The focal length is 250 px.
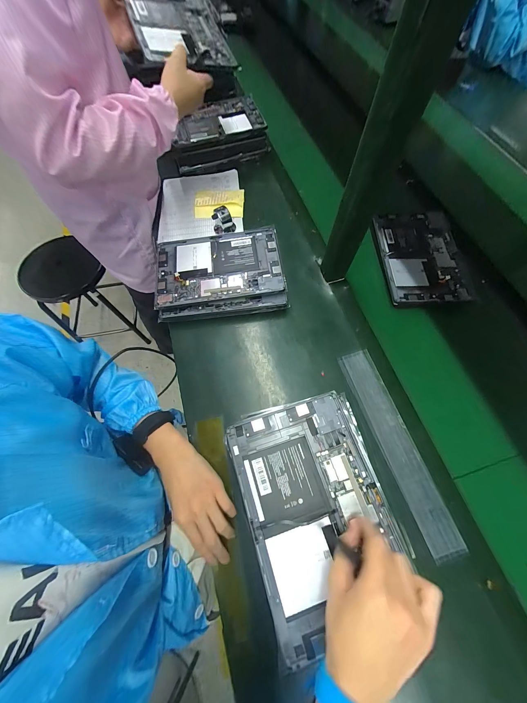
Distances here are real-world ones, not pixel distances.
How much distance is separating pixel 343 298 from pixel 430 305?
182 mm

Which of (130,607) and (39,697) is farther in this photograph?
(130,607)

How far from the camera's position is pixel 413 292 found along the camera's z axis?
20.38 inches

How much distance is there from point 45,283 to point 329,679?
4.692 feet

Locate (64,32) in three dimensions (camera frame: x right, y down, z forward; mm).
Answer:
(-291, -467, 364)

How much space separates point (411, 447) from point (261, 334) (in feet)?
1.067

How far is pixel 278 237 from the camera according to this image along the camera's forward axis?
1.861 ft

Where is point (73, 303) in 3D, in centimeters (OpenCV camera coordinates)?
(-120.3, -30.7, 157.3)

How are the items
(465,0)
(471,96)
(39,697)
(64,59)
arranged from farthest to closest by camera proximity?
(471,96)
(64,59)
(465,0)
(39,697)

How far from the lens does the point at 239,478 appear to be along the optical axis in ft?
1.068

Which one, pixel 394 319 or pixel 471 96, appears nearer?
pixel 394 319

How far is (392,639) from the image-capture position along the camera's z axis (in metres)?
0.209

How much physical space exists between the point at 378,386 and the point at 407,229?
1.314ft

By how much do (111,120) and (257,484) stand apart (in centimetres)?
61.9

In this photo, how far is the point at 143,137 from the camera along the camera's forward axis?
0.462 meters

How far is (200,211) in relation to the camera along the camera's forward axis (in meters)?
0.653

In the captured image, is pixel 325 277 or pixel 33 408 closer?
pixel 33 408

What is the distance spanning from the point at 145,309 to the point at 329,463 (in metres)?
0.882

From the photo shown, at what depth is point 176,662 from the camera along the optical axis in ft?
2.789

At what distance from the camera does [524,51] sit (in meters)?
1.061

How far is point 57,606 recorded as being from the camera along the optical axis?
7.68 inches

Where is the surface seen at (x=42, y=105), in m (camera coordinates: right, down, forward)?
(-0.312, -0.346, 0.350)

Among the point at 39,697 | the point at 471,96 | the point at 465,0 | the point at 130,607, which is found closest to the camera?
the point at 39,697
